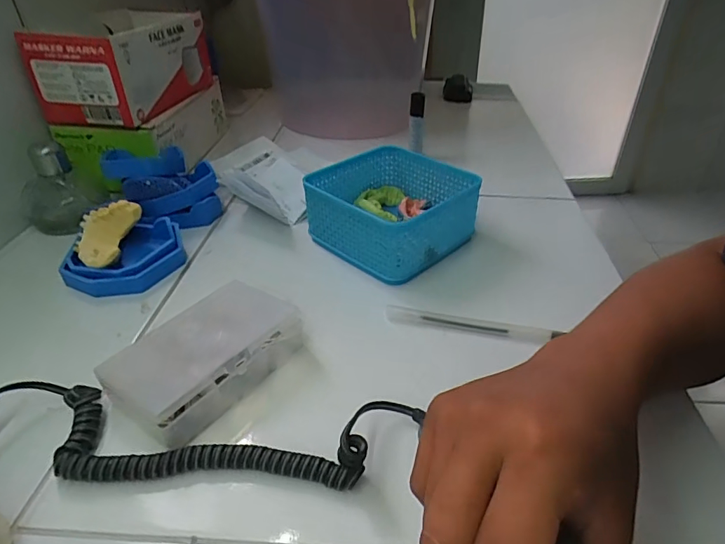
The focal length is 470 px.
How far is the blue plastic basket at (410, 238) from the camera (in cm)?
46.9
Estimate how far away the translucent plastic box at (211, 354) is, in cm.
32.9
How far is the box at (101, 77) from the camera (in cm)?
54.7
